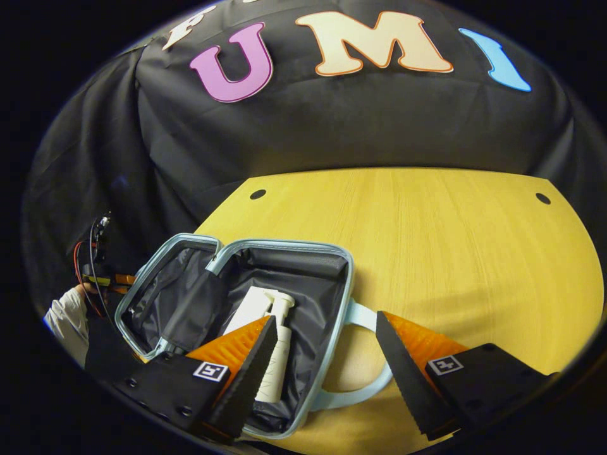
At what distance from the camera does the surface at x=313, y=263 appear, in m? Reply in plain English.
The range from the camera to the surface at x=313, y=263 is 0.297 meters.
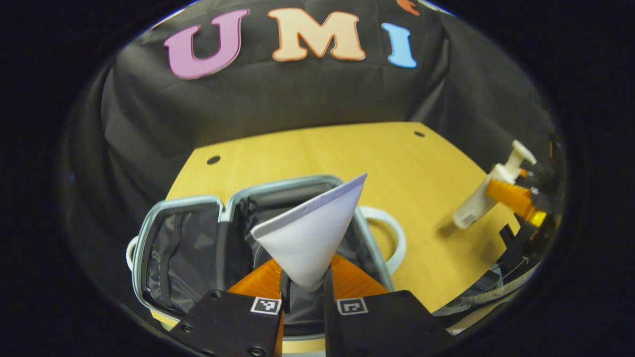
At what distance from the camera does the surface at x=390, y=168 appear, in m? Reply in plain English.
The range from the camera to the surface at x=390, y=168 is 0.453 meters.
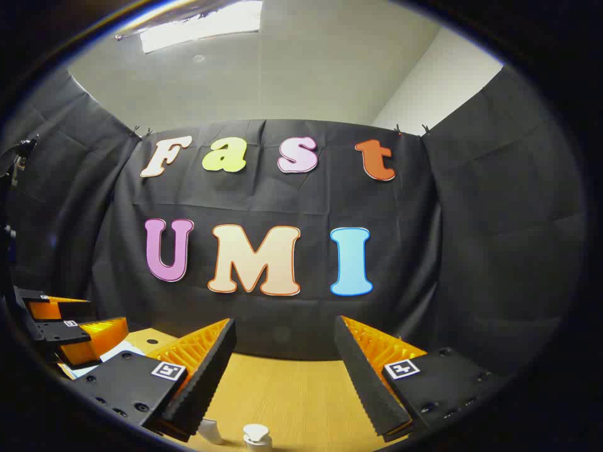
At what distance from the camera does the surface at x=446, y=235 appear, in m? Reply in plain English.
The range from the camera to the surface at x=446, y=235 is 0.833 meters.
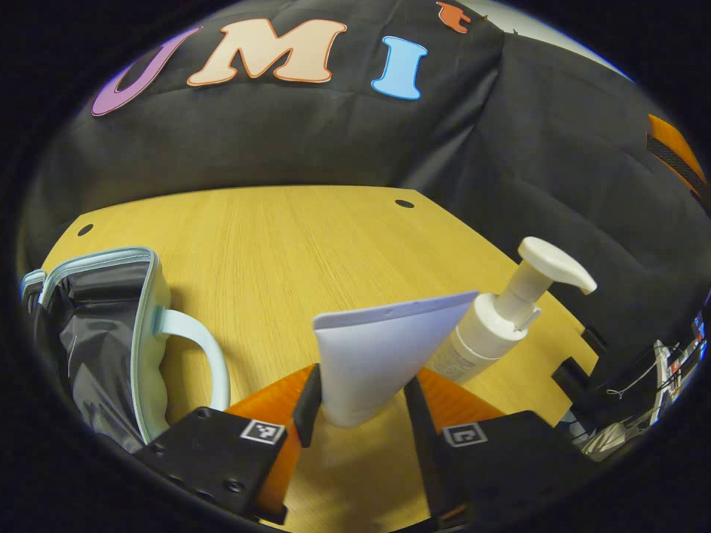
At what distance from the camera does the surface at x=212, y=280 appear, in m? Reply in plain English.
The range from the camera to the surface at x=212, y=280 is 0.262 meters.
